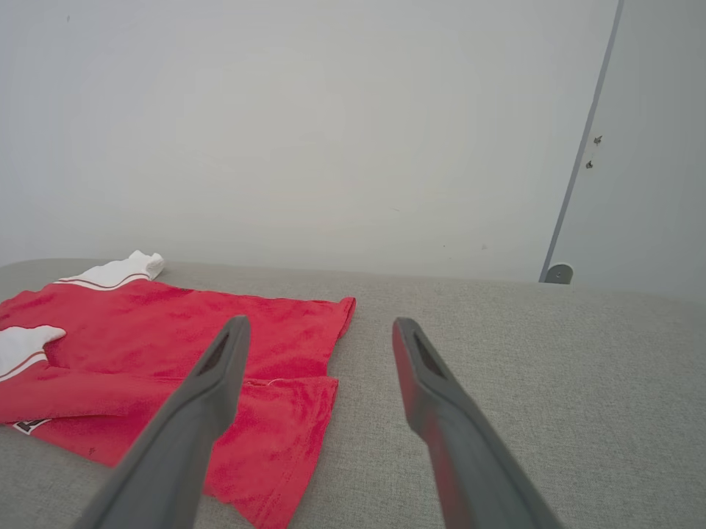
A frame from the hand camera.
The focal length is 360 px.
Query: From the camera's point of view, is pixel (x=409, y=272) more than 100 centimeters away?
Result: Nope
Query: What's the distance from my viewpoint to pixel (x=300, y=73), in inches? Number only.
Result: 21.6
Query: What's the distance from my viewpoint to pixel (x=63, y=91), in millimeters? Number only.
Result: 580
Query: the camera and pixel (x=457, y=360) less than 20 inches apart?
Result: Yep
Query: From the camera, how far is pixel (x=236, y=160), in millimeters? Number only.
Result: 619
